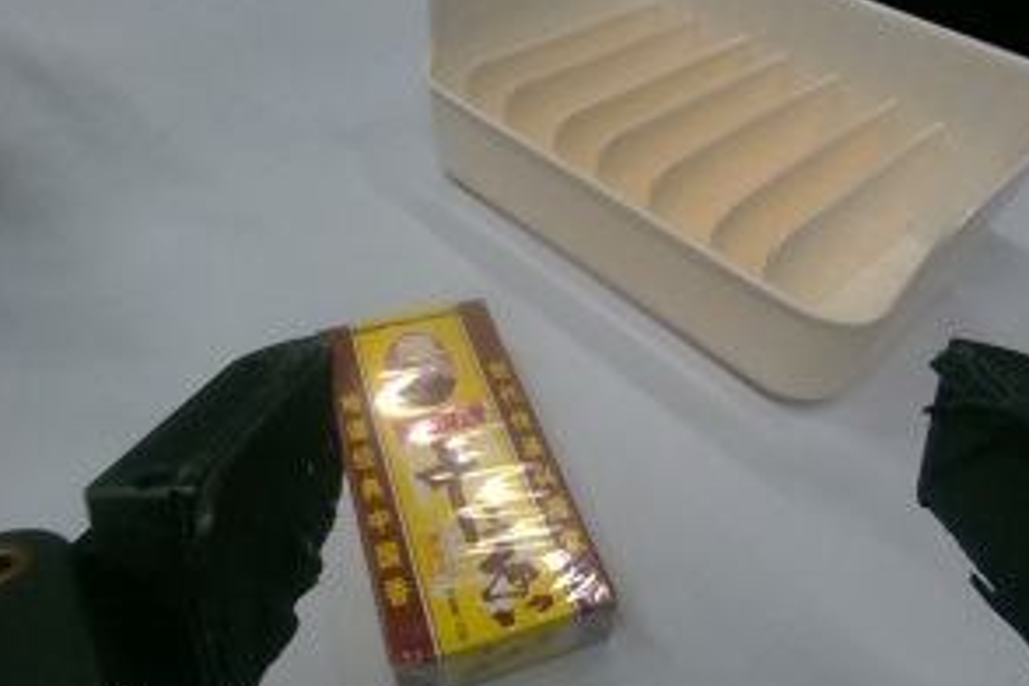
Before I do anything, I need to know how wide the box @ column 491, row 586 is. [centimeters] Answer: The box @ column 491, row 586: about 5.8 centimeters.
